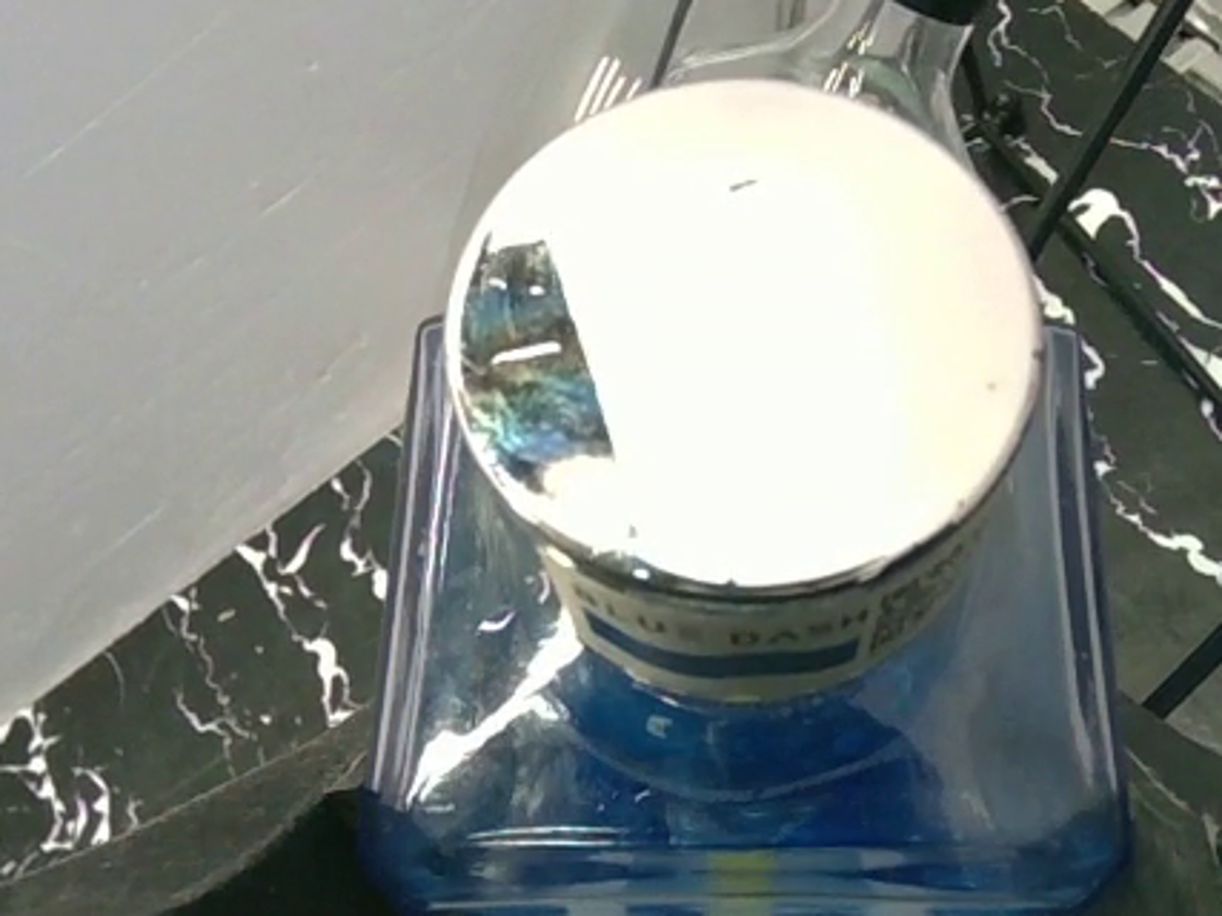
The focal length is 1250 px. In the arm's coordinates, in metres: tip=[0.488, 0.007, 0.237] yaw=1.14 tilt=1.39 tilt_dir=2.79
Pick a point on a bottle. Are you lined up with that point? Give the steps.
Bottle: at (874, 52)
Going straight down, the gripper lands at: (706, 663)
Offset right in the image ≈ 0.015 m
Offset up in the image ≈ 0.144 m
Image right, in the arm's axes = (cos(yaw), sin(yaw)) = (cos(1.14), sin(1.14)) = (0.418, 0.909)
Image up, in the arm's axes = (-sin(yaw), cos(yaw)) = (-0.909, 0.418)
Move = offset right × image right + offset up × image up = 0.015 × (0.418, 0.909) + 0.144 × (-0.909, 0.418) = (-0.125, 0.074) m
Target = tip + move = (0.488, 0.007) + (-0.125, 0.074) = (0.363, 0.081) m
Distance to move = √((-0.125)² + 0.074²) = 0.145 m
Lined up (within 0.02 m)? 0.145 ≥ 0.02, so no
